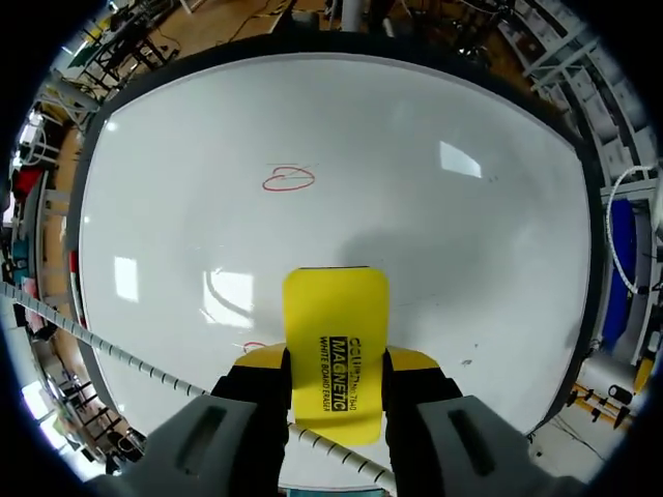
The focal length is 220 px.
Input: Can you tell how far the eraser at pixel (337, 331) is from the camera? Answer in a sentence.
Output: In camera coordinates, the eraser at pixel (337, 331) has a depth of 9 centimetres.
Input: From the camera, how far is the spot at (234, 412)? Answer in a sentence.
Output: The distance between the lens and the spot at (234, 412) is 5 centimetres.
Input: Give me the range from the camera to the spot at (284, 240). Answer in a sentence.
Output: The distance from the camera to the spot at (284, 240) is 17 centimetres.
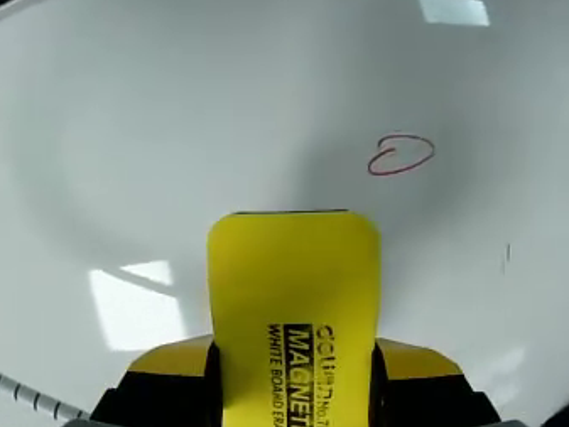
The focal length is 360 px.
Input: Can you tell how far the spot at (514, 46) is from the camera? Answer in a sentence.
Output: In camera coordinates, the spot at (514, 46) has a depth of 19 centimetres.
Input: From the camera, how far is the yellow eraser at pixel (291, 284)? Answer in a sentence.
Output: The distance between the lens and the yellow eraser at pixel (291, 284) is 9 centimetres.
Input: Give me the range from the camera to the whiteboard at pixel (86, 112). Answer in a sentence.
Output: The distance from the camera to the whiteboard at pixel (86, 112) is 18 centimetres.
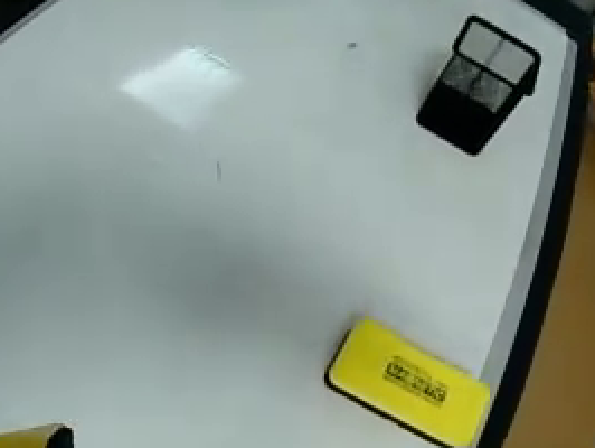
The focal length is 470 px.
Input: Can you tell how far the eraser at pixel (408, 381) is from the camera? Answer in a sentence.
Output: In camera coordinates, the eraser at pixel (408, 381) has a depth of 29 centimetres.
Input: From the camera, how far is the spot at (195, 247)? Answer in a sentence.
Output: The distance between the lens and the spot at (195, 247) is 34 centimetres.
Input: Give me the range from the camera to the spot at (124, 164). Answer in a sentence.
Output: The distance from the camera to the spot at (124, 164) is 37 centimetres.
